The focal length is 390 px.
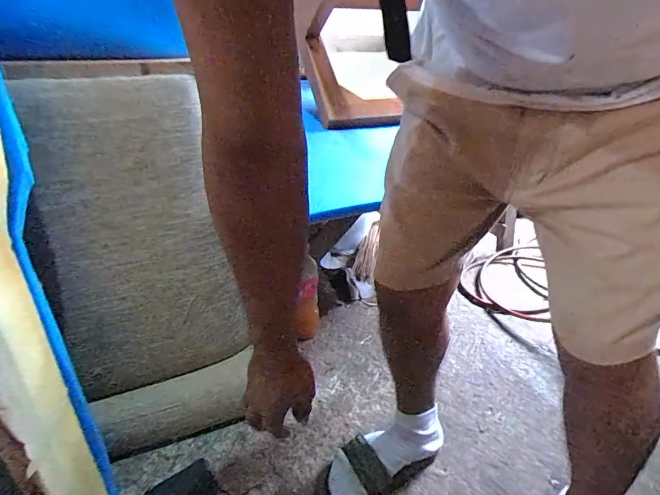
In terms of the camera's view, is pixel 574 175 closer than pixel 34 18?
Yes

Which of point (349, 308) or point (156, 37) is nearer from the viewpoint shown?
point (156, 37)

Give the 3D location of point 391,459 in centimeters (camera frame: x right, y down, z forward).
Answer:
(11.1, 37.7, 68.4)

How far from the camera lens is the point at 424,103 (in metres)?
0.46

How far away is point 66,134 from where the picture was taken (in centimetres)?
53.1

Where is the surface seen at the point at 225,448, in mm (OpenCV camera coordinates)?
(-204, 393, 762)

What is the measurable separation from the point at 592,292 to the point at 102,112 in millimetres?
662

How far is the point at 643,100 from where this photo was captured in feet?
1.10

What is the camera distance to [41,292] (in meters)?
0.53

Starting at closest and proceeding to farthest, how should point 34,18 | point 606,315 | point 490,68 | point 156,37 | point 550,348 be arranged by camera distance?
point 490,68 < point 606,315 < point 34,18 < point 156,37 < point 550,348

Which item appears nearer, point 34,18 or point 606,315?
point 606,315

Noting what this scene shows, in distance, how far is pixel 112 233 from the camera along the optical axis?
1.923ft

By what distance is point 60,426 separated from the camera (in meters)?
0.52

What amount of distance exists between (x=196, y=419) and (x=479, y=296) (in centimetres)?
82.5

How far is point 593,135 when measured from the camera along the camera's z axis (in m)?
0.36

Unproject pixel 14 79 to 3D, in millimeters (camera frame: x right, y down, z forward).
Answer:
(-368, -197, 464)

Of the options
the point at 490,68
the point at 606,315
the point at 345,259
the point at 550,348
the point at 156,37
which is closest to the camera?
the point at 490,68

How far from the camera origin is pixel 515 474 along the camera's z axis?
71.5cm

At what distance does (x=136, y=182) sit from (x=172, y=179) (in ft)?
0.16

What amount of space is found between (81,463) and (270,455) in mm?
319

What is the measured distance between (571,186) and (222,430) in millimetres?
753

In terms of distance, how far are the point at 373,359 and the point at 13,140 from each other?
0.80 metres

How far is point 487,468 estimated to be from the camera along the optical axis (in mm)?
727
